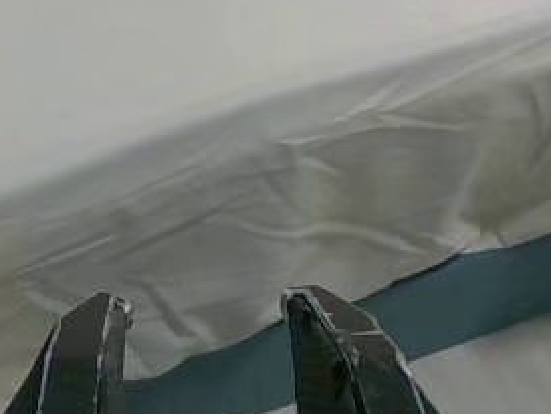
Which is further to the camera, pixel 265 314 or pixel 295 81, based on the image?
pixel 265 314

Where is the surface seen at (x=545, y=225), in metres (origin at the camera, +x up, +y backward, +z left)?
(-0.018, -0.810, -0.247)

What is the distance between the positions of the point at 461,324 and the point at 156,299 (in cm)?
42.5

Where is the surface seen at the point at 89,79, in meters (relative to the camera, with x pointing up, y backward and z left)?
(0.091, -0.579, 0.132)

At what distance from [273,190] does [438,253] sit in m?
0.224

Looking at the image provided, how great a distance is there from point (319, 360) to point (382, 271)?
0.661 meters

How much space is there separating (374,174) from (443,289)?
245mm

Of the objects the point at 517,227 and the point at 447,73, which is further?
the point at 517,227

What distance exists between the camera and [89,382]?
8.4cm

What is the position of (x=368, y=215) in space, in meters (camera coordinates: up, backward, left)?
(-0.007, -0.680, -0.073)

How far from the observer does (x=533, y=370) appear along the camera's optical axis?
97.6 centimetres

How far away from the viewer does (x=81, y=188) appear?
21.53 inches

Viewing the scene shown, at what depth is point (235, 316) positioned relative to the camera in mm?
692

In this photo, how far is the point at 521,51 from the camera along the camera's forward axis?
2.103 feet

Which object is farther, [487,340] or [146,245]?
[487,340]

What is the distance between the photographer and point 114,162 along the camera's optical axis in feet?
1.800

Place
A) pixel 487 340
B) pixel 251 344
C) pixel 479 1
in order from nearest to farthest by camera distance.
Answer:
pixel 479 1 < pixel 251 344 < pixel 487 340

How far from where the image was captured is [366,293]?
766 millimetres

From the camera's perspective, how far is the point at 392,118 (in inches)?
24.20

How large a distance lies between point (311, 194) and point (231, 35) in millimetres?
132

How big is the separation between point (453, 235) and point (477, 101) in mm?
155

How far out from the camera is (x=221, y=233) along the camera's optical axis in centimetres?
61.6

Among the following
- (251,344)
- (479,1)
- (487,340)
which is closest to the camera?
(479,1)
